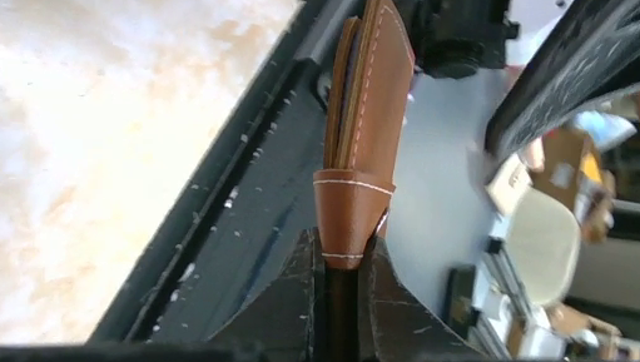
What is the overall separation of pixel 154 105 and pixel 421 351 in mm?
309

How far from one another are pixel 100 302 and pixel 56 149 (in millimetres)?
97

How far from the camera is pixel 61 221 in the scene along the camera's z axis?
30.8 cm

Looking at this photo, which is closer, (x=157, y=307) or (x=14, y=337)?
(x=14, y=337)

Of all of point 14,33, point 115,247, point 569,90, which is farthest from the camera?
point 115,247

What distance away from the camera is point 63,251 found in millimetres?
311

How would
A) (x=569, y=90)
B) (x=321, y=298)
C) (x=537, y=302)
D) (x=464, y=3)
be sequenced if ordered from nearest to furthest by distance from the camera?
1. (x=321, y=298)
2. (x=569, y=90)
3. (x=464, y=3)
4. (x=537, y=302)

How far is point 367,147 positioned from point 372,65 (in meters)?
0.019

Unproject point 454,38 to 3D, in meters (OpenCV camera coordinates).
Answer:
(0.107, -0.114, 0.426)

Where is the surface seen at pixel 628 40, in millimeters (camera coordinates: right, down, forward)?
(73, -33, 125)

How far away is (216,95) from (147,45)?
6.4 centimetres

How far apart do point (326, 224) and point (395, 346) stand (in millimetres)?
46

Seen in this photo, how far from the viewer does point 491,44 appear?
0.417 metres

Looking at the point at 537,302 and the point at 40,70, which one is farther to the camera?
the point at 537,302

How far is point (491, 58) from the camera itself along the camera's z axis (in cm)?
43.3

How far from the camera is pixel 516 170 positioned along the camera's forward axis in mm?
845

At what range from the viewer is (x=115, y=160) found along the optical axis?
332 mm

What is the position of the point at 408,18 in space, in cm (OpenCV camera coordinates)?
(8.0, -14.6, 48.1)

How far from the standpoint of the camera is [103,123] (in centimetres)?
32.2

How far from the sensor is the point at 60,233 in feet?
1.011

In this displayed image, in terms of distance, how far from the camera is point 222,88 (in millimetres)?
394

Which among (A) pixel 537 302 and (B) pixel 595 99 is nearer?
(B) pixel 595 99

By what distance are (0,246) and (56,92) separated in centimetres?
8.6
